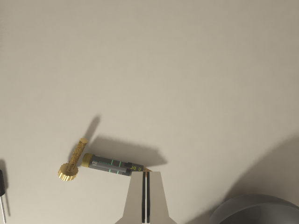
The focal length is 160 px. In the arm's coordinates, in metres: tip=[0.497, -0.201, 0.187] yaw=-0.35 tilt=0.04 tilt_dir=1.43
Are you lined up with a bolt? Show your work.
Bolt: at (70, 168)
Spot straight below the gripper: (147, 124)
Offset right in the picture ≈ -0.102 m
Offset up in the picture ≈ -0.058 m
Picture right, in the arm's axes = (cos(yaw), sin(yaw)) = (cos(-0.35), sin(-0.35)) = (0.939, -0.343)
Picture up, in the arm's axes = (-sin(yaw), cos(yaw)) = (0.343, 0.939)
Move = offset right * picture right + offset up * picture up = -0.102 * (0.939, -0.343) + (-0.058) * (0.343, 0.939) = (-0.116, -0.019) m
Target = tip + move = (0.497, -0.201) + (-0.116, -0.019) = (0.381, -0.220) m
Distance to move = sqrt((-0.116)^2 + (-0.019)^2) = 0.118 m
Lined up (within 0.02 m)? 0.118 >= 0.02, so no
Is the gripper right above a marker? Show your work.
Marker: at (111, 165)
Spot straight below the gripper: (147, 124)
Offset right in the picture ≈ -0.046 m
Offset up in the picture ≈ -0.052 m
Picture right, in the arm's axes = (cos(yaw), sin(yaw)) = (cos(-0.35), sin(-0.35)) = (0.939, -0.343)
Picture up, in the arm's axes = (-sin(yaw), cos(yaw)) = (0.343, 0.939)
Move = offset right * picture right + offset up * picture up = -0.046 * (0.939, -0.343) + (-0.052) * (0.343, 0.939) = (-0.061, -0.033) m
Target = tip + move = (0.497, -0.201) + (-0.061, -0.033) = (0.436, -0.234) m
Distance to move = sqrt((-0.061)^2 + (-0.033)^2) = 0.069 m
Lined up (within 0.02 m)? 0.069 >= 0.02, so no
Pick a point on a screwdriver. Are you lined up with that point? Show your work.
Screwdriver: at (1, 194)
Spot straight below the gripper: (147, 124)
Offset right in the picture ≈ -0.216 m
Offset up in the picture ≈ -0.110 m
Picture right, in the arm's axes = (cos(yaw), sin(yaw)) = (cos(-0.35), sin(-0.35)) = (0.939, -0.343)
Picture up, in the arm's axes = (-sin(yaw), cos(yaw)) = (0.343, 0.939)
Move = offset right * picture right + offset up * picture up = -0.216 * (0.939, -0.343) + (-0.110) * (0.343, 0.939) = (-0.241, -0.029) m
Target = tip + move = (0.497, -0.201) + (-0.241, -0.029) = (0.256, -0.230) m
Distance to move = sqrt((-0.241)^2 + (-0.029)^2) = 0.243 m
Lined up (within 0.02 m)? 0.243 >= 0.02, so no
